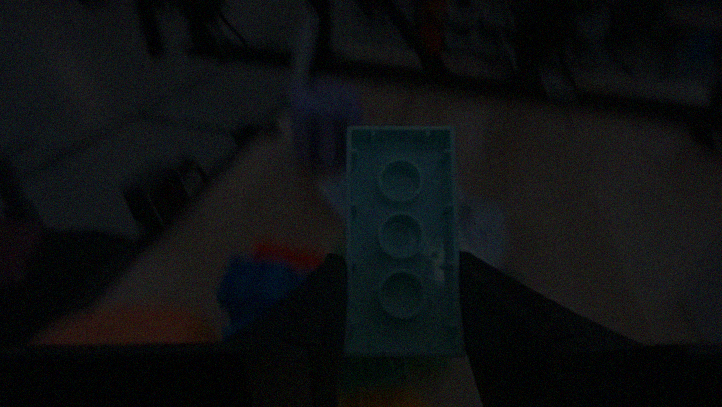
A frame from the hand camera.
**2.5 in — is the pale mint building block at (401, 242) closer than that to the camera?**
Nope.

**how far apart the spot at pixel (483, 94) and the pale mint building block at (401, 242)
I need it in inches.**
24.0 in.

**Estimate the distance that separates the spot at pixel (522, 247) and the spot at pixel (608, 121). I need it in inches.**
14.5 in.

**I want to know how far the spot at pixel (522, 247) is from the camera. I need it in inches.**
13.7 in.

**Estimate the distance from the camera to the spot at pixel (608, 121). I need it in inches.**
22.5 in.

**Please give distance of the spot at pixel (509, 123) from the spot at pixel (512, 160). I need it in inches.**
4.3 in.

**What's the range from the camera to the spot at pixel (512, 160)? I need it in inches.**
18.7 in.

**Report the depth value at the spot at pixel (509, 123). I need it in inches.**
21.9 in.

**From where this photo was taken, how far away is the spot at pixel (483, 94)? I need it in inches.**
25.2 in.

